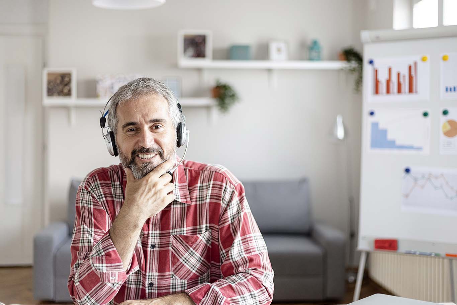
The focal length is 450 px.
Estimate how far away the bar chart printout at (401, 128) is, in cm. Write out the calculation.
Opposite edges: (365, 126), (429, 126)
True span ≈ 36.6 cm
Span in the image = 429 - 365 = 64 px
Depth = focal length * true span / span in the image = 450 * 36.6 / 64 = 257.3 cm
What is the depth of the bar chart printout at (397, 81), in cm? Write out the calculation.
Opposite edges: (365, 77), (429, 77)
True span ≈ 36.7 cm
Span in the image = 429 - 365 = 64 px
Depth = focal length * true span / span in the image = 450 * 36.7 / 64 = 258.0 cm
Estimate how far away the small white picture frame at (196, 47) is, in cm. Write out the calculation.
Opposite edges: (177, 45), (211, 45)
True span ≈ 28.7 cm
Span in the image = 211 - 177 = 34 px
Depth = focal length * true span / span in the image = 450 * 28.7 / 34 = 379.9 cm
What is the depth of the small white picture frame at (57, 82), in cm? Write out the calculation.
Opposite edges: (42, 83), (76, 83)
True span ≈ 28.2 cm
Span in the image = 76 - 42 = 34 px
Depth = focal length * true span / span in the image = 450 * 28.2 / 34 = 373.2 cm
